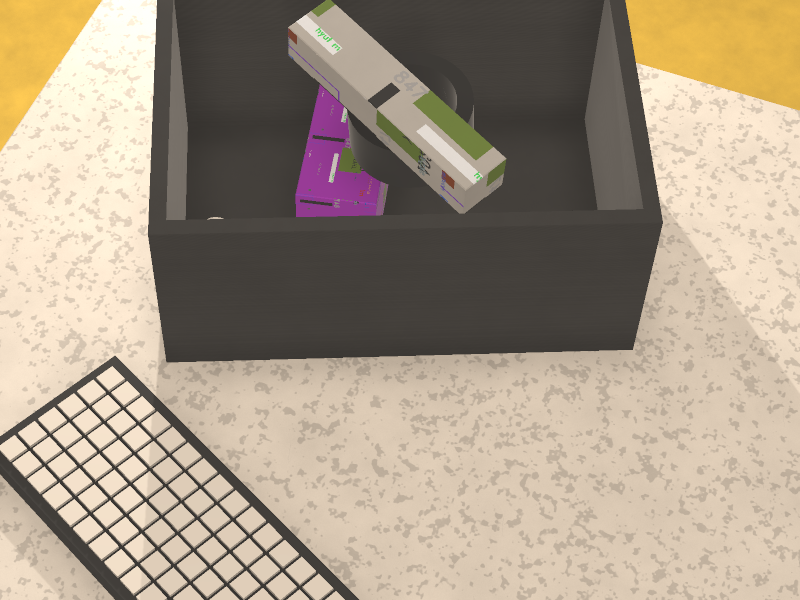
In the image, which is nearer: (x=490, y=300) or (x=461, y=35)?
(x=490, y=300)

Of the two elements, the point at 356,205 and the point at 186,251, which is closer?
the point at 186,251

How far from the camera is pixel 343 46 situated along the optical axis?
142.1 cm

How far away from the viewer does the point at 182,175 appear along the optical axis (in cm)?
150.9

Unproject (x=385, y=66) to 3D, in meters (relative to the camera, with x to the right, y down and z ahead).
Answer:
(-0.011, -0.183, 1.413)

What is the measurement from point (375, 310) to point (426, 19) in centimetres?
26.1

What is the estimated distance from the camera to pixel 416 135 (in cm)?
138.4

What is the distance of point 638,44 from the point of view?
2841 mm

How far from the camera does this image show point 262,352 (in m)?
1.449

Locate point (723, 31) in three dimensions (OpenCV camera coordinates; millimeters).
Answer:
(515, -427, 2862)

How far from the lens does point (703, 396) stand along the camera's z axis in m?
1.448

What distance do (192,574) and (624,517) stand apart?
332 millimetres

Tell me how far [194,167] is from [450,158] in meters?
0.290

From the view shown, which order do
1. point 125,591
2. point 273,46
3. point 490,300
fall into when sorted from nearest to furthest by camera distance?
1. point 125,591
2. point 490,300
3. point 273,46

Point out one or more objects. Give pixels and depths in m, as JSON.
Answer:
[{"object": "box", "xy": [396, 107], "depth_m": 1.396}]

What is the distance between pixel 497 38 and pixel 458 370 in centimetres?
28.8

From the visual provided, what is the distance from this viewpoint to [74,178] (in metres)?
1.561

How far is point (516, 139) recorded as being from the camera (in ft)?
5.236
